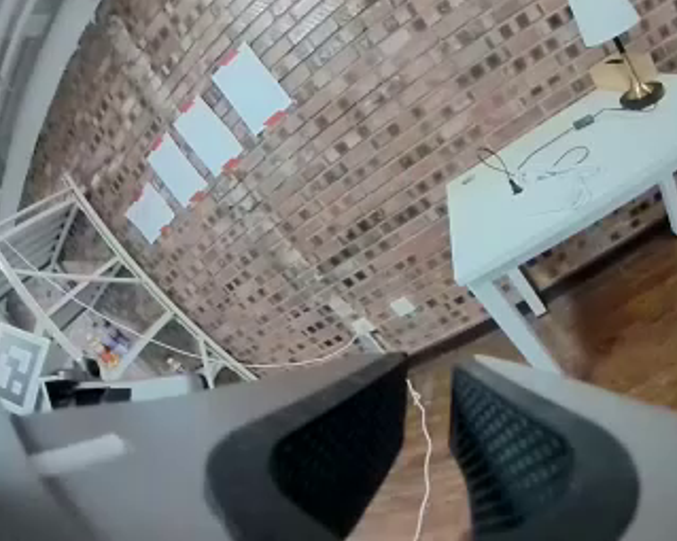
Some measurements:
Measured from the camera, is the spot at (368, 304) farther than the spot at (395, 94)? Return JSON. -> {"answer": true}
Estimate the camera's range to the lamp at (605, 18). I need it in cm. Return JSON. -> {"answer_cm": 40.4}
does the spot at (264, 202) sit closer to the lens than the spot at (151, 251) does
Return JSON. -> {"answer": true}
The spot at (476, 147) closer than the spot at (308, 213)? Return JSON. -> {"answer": true}
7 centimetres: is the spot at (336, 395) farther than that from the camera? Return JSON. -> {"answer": true}
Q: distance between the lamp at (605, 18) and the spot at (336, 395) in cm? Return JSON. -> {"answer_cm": 88.8}
